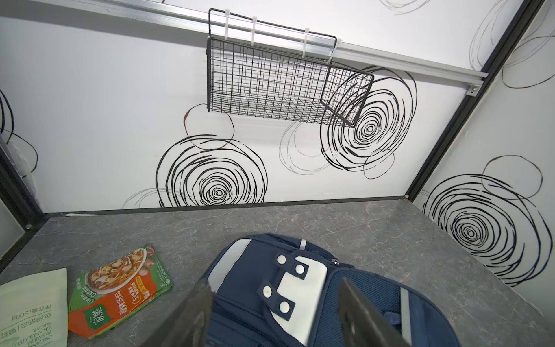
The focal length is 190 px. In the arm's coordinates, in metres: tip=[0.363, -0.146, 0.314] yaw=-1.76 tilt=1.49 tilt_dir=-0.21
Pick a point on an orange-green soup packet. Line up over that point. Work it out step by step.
Orange-green soup packet: pixel (120, 288)
Where the gripper would land: below the picture
Gap right in the picture ≈ -0.233 m
Gap up in the picture ≈ 0.154 m
Picture right, in the arm's axes = (cos(yaw), sin(yaw)) = (cos(-1.76), sin(-1.76)) = (-0.188, -0.982)
Picture up, in the arm's axes = (-sin(yaw), cos(yaw)) = (0.982, -0.188)
Move = gap right × picture right + gap up × picture up = -0.233 × (-0.188, -0.982) + 0.154 × (0.982, -0.188) = (0.195, 0.200) m
Target = tip + move = (0.363, -0.146) + (0.195, 0.200) = (0.558, 0.054) m
Length of the move = √(0.195² + 0.200²) = 0.279 m
Lined up to begin with (within 0.02 m)? 0.279 ≥ 0.02, so no
